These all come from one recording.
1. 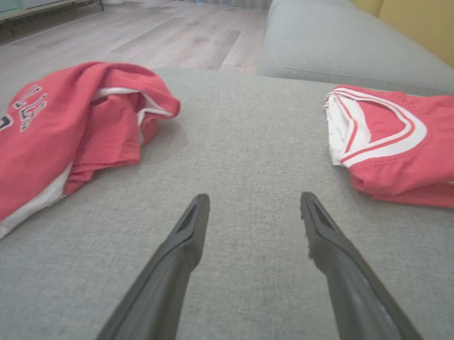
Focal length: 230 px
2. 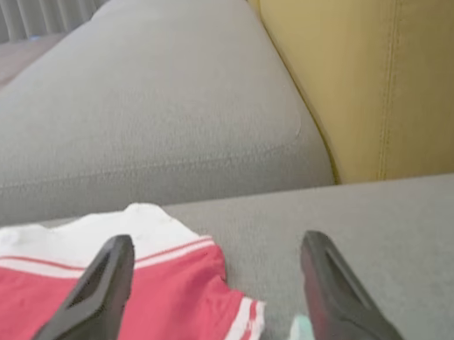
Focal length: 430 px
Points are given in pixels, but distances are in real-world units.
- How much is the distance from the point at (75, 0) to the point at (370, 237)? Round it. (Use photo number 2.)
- 3.66 m
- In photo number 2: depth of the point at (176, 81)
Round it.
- 0.64 m
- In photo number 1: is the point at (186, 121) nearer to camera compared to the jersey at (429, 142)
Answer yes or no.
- No
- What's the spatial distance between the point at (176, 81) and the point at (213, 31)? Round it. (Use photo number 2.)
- 0.31 m
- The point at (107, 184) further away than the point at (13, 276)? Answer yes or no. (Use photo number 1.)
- Yes
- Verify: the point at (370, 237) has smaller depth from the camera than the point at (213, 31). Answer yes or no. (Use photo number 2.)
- Yes
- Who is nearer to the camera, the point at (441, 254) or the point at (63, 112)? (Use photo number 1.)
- The point at (441, 254)
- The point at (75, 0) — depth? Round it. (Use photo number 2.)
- 3.42 m
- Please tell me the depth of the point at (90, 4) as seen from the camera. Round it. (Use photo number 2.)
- 3.43 m
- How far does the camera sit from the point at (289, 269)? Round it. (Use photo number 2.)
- 0.24 m
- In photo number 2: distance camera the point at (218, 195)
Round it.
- 0.48 m
